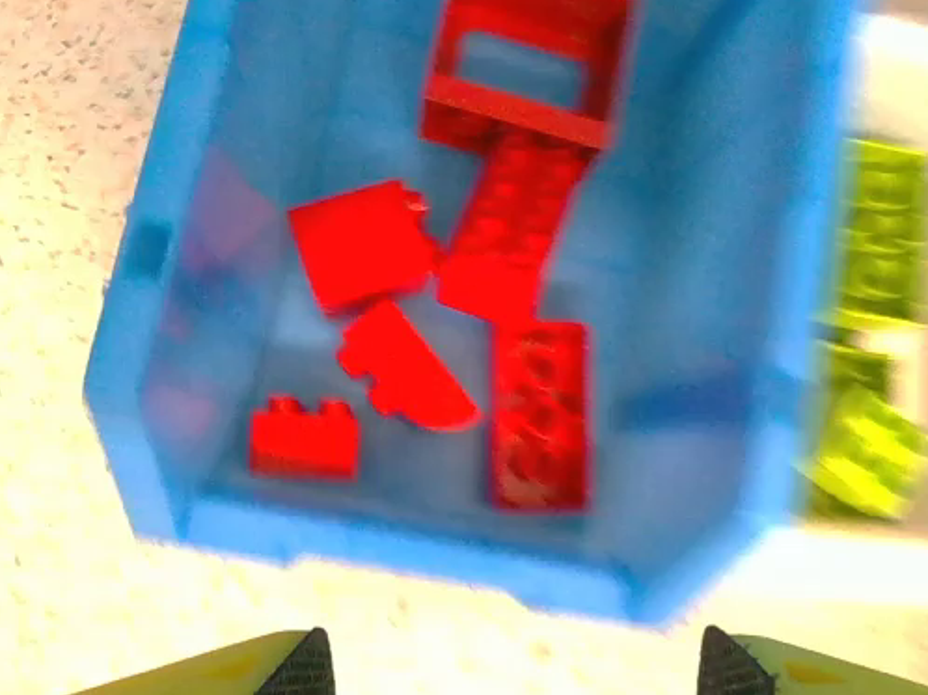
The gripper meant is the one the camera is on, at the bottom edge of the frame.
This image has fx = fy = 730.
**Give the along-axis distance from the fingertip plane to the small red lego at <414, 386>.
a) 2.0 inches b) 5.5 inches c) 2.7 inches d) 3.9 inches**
b)

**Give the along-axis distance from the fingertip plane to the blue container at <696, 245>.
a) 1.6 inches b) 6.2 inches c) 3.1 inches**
b)

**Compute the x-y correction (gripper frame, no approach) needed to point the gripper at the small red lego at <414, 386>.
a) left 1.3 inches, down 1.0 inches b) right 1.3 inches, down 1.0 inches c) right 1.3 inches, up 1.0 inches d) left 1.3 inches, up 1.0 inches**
a)

